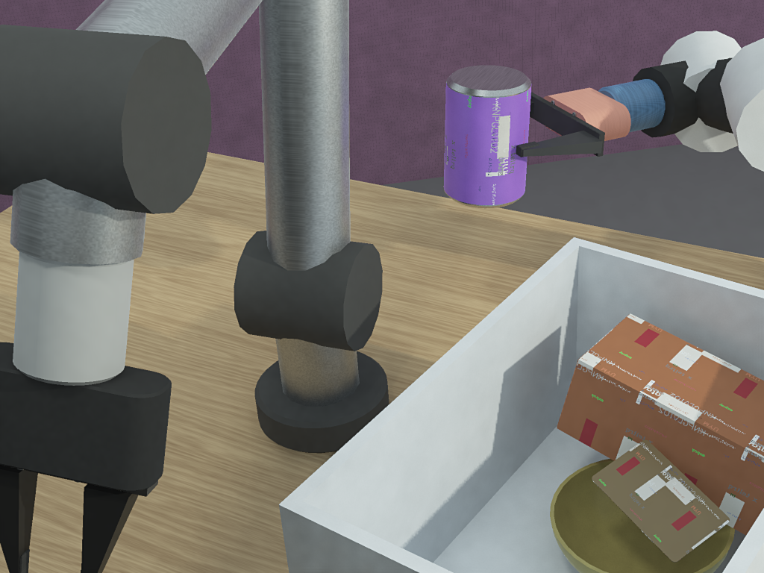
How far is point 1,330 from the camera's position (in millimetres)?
1235

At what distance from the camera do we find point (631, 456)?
2.845ft

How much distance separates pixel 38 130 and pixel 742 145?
62.3 centimetres

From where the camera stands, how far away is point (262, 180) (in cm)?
149.0

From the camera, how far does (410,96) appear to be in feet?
10.749

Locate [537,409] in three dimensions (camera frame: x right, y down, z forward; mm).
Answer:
(131, 103, 996)

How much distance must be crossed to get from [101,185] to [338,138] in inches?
14.64

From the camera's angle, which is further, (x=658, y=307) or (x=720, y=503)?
(x=658, y=307)

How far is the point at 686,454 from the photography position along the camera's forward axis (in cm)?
85.9

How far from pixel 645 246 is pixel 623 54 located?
214.8 cm

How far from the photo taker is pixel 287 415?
1.028 metres

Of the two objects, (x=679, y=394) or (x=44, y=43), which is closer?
(x=44, y=43)

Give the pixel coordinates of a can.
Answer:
(486, 135)

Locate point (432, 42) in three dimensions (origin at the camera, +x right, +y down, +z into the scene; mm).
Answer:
(136, -661, 3204)

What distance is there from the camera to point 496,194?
1044 millimetres

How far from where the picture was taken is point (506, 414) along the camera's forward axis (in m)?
0.948

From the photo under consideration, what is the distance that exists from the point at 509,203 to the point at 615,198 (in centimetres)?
226.3

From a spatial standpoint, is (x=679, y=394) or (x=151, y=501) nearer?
(x=679, y=394)
